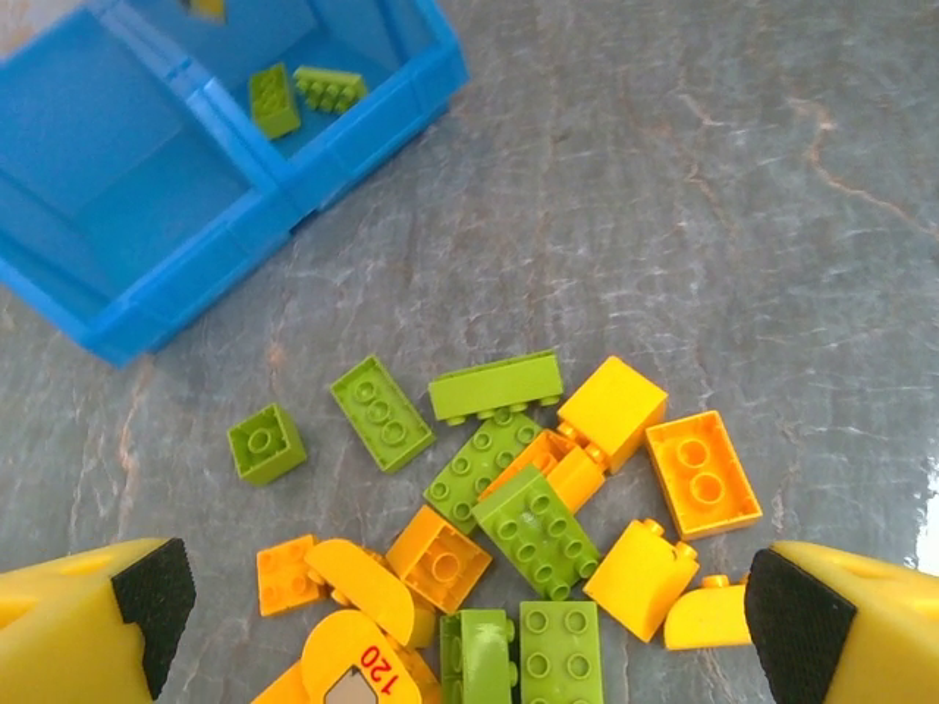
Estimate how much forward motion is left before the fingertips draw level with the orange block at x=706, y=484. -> around 128 mm
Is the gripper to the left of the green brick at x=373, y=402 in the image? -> no
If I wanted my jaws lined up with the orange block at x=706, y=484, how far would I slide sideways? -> right: 101 mm
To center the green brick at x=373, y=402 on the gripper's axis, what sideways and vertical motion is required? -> left: 53 mm, then down: 89 mm
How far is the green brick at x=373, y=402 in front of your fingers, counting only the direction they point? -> around 202 mm
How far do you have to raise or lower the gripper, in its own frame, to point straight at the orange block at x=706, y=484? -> down: 85 mm
